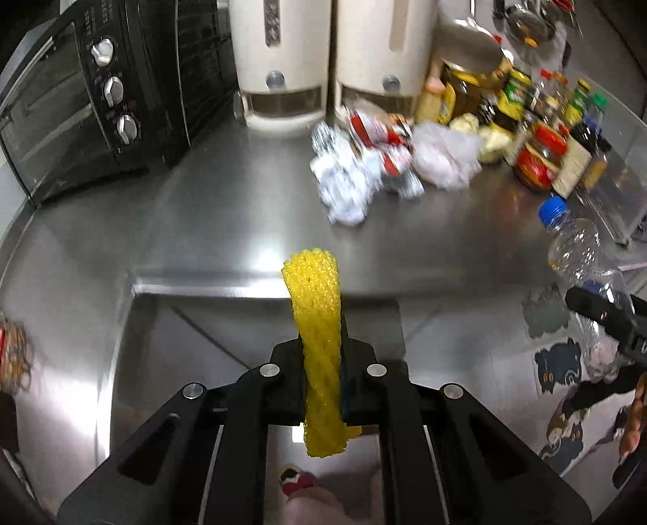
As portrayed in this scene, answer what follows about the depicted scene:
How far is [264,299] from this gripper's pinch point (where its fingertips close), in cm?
8.4

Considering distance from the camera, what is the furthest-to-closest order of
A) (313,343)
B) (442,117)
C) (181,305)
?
1. (442,117)
2. (181,305)
3. (313,343)

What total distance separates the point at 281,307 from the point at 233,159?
236 millimetres

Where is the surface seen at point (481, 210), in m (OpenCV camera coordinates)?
(0.203, -0.064, 0.269)

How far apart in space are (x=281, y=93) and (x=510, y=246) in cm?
38.1

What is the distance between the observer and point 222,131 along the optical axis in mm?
376

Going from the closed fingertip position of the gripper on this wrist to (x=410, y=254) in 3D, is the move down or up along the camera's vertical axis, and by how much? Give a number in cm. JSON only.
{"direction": "up", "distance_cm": 4.0}

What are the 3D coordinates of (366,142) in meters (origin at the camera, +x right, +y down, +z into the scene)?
(0.049, -0.134, 0.259)

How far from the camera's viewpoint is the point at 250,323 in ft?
0.631

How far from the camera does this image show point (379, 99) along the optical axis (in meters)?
0.333

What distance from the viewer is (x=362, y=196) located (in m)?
0.222

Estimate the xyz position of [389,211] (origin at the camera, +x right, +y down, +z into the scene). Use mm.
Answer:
(71, -53, 259)

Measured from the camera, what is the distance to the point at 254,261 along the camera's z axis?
0.715 ft

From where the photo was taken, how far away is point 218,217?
25.0 cm

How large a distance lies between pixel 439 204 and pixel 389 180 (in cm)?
6.8

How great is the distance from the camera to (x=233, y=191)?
0.275 metres

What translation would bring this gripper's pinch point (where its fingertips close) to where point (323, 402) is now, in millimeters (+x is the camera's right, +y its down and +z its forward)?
(0, 19, -48)

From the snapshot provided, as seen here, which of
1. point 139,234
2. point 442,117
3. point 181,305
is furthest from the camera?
point 442,117

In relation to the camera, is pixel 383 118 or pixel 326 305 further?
pixel 383 118

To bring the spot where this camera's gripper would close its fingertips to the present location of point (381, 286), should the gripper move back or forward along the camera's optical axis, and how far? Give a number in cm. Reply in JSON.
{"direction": "forward", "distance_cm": 7.5}

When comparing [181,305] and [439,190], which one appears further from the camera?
[439,190]

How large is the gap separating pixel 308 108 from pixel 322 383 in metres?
0.417

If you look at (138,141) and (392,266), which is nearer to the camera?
(392,266)

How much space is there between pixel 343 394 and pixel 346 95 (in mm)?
433

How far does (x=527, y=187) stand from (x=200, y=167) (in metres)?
0.536

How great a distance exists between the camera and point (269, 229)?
0.240m

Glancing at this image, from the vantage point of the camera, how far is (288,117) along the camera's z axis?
0.365 metres
